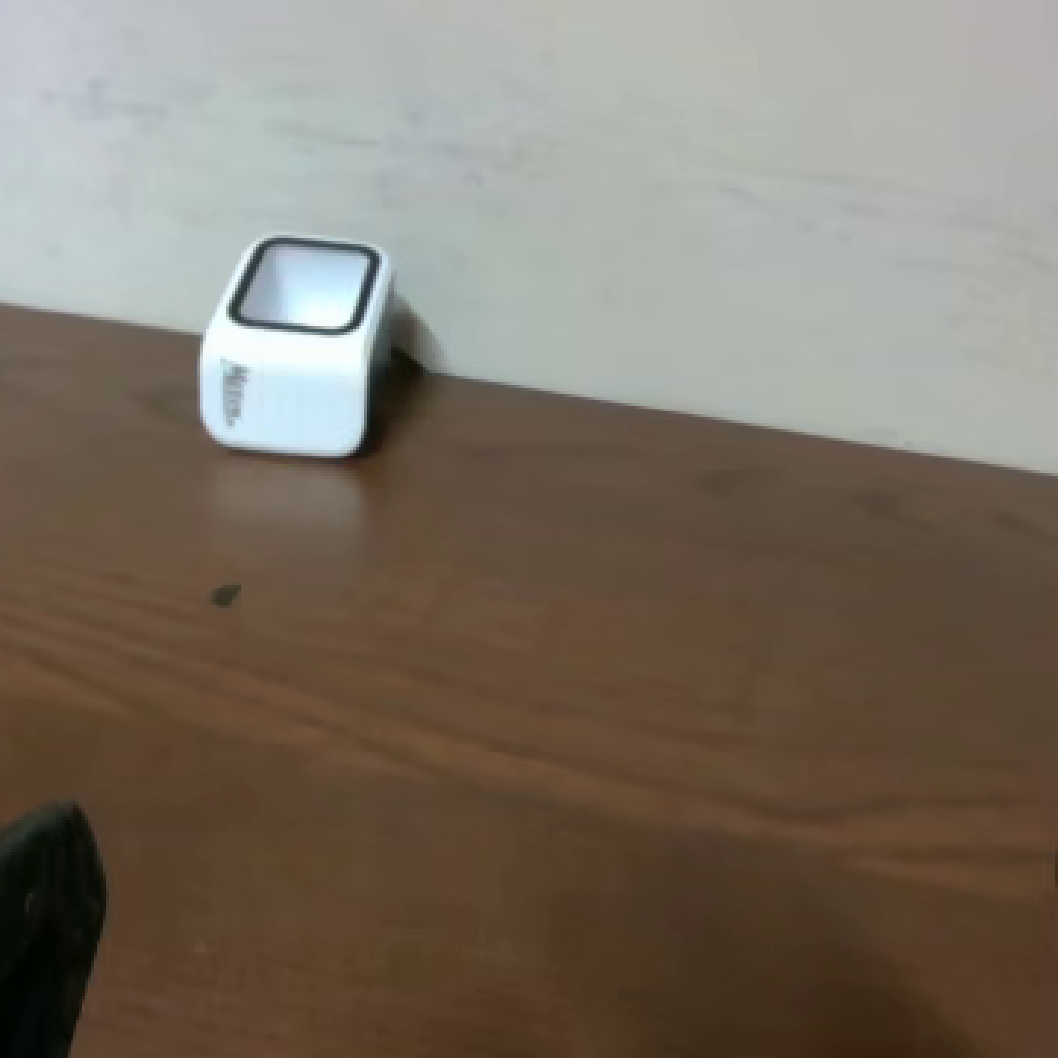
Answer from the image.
A grasp on the white scanner seen at x=292, y=354 requires a jaw opening of about 8.9 centimeters.
The z-distance from the camera to the white scanner seen at x=292, y=354 is 47.2 centimeters.
